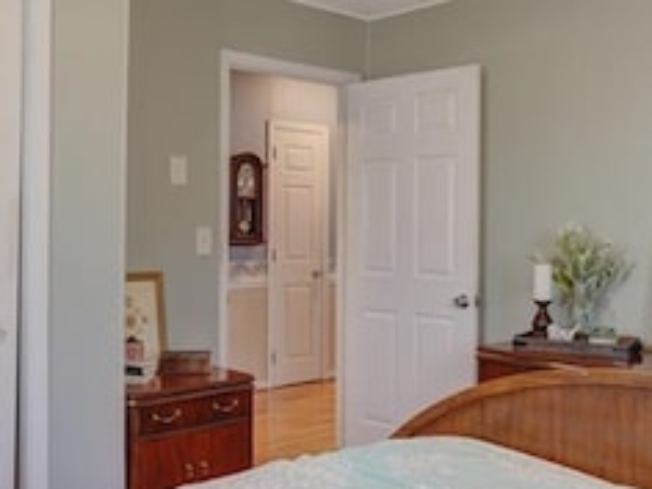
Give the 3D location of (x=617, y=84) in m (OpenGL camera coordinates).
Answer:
(1.21, 0.67, -3.69)

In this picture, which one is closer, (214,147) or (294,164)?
(214,147)

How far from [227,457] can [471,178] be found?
1.70 m

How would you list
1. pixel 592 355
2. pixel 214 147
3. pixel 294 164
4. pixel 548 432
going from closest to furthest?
pixel 548 432
pixel 592 355
pixel 214 147
pixel 294 164

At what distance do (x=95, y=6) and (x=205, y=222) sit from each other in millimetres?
1354

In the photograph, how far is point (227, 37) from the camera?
13.4 feet

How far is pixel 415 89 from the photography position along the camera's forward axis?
434 cm

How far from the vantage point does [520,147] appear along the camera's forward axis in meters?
4.04

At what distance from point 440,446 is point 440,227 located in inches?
89.2

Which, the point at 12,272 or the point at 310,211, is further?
the point at 310,211

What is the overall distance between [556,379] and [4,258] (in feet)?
5.51

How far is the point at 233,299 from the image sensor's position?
654 cm

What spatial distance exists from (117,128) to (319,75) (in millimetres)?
1806

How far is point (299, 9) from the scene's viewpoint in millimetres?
4387

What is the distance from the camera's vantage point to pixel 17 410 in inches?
108

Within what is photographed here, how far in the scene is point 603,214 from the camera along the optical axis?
3732mm

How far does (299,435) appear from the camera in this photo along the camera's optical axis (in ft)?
17.3

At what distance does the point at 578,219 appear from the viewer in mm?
3816

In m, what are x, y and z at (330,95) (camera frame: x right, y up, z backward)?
(0.03, 1.23, -7.24)

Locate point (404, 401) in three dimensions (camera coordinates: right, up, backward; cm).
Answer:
(38, -77, -434)

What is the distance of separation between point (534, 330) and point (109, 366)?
1783mm

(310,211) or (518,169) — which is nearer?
(518,169)

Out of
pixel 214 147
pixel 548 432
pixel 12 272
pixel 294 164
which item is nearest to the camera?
pixel 548 432
